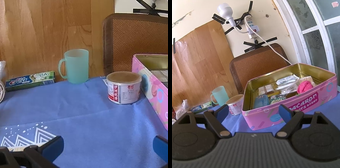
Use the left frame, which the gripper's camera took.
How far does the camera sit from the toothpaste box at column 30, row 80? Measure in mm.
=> 505
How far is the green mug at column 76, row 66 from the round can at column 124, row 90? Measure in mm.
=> 207
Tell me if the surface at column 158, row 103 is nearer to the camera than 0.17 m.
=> Nope.
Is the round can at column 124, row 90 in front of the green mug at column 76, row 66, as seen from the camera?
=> Yep.
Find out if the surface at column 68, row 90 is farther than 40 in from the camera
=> Nope.
